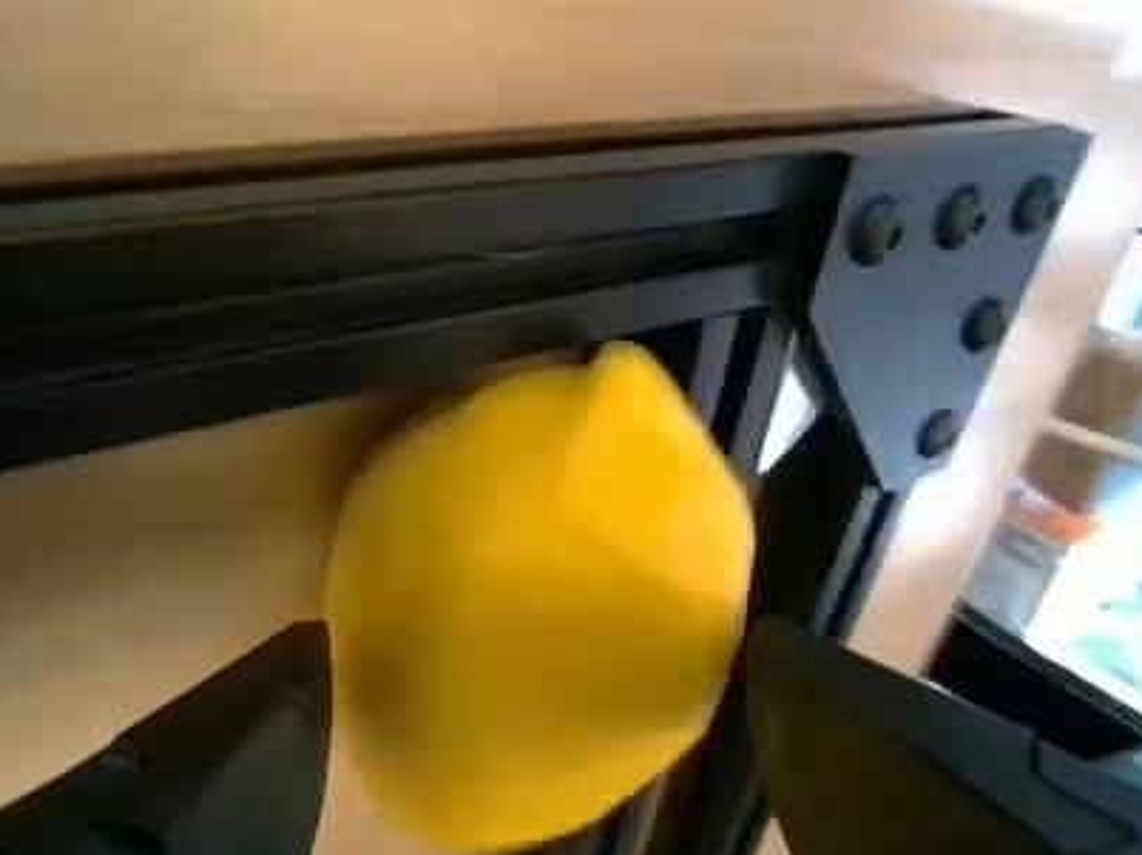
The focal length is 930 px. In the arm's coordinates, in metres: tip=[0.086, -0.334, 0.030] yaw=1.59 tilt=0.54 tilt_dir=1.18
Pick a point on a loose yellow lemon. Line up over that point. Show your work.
Loose yellow lemon: at (535, 614)
Spot straight below the gripper: (542, 669)
Error right in the image ≈ -0.003 m
Error up in the image ≈ 0.011 m
Image right, in the arm's axes = (cos(yaw), sin(yaw)) = (cos(1.59), sin(1.59)) = (-0.019, 1.000)
Image up, in the arm's axes = (-sin(yaw), cos(yaw)) = (-1.000, -0.019)
Move = error right × image right + error up × image up = -0.003 × (-0.019, 1.000) + 0.011 × (-1.000, -0.019) = (-0.011, -0.003) m
New position = tip + move = (0.086, -0.334) + (-0.011, -0.003) = (0.075, -0.337) m
Length of the move = √((-0.011)² + (-0.003)²) = 0.011 m
Already lined up (within 0.02 m)? 0.011 < 0.02, so yes
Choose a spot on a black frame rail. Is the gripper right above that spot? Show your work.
Black frame rail: at (112, 257)
Spot straight below the gripper: (542, 669)
Error right in the image ≈ -0.037 m
Error up in the image ≈ 0.050 m
Image right, in the arm's axes = (cos(yaw), sin(yaw)) = (cos(1.59), sin(1.59)) = (-0.019, 1.000)
Image up, in the arm's axes = (-sin(yaw), cos(yaw)) = (-1.000, -0.019)
Move = error right × image right + error up × image up = -0.037 × (-0.019, 1.000) + 0.050 × (-1.000, -0.019) = (-0.049, -0.038) m
New position = tip + move = (0.086, -0.334) + (-0.049, -0.038) = (0.037, -0.372) m
Length of the move = √((-0.049)² + (-0.038)²) = 0.062 m
Lined up (within 0.02 m)? 0.062 ≥ 0.02, so no
